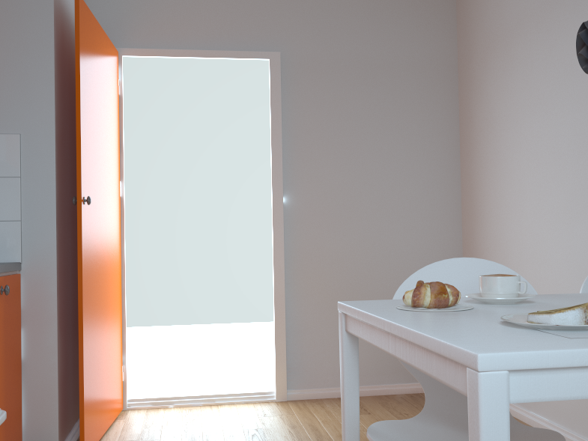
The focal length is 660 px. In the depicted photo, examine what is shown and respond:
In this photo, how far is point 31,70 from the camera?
2863 millimetres

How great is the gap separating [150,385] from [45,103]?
737 cm

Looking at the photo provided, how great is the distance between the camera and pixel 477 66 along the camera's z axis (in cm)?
387

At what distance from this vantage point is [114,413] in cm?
347

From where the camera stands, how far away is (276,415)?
11.6 ft

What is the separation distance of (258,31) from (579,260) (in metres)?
2.22

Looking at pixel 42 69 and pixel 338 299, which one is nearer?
pixel 42 69

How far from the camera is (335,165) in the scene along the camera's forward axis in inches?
157

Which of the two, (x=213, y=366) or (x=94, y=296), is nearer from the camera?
(x=94, y=296)

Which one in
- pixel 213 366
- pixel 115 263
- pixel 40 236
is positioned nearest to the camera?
pixel 40 236

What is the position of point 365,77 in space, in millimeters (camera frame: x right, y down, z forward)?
(437, -870, 4049)

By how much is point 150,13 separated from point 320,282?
1857 mm

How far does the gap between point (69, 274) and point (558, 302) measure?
232cm

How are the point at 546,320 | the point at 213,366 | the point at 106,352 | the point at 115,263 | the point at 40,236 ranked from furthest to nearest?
the point at 213,366, the point at 115,263, the point at 106,352, the point at 40,236, the point at 546,320

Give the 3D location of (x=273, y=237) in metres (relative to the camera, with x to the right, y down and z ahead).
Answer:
(-0.12, 0.10, 3.89)

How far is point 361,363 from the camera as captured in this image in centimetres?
398

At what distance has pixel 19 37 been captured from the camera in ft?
9.38

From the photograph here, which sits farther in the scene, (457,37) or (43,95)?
(457,37)

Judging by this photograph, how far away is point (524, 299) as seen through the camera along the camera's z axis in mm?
1514

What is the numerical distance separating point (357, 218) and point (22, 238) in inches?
76.5

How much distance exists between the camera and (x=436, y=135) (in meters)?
4.10

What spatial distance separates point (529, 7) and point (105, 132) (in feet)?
7.21

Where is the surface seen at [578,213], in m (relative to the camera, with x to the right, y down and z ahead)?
(1.23, -0.03, 2.88)
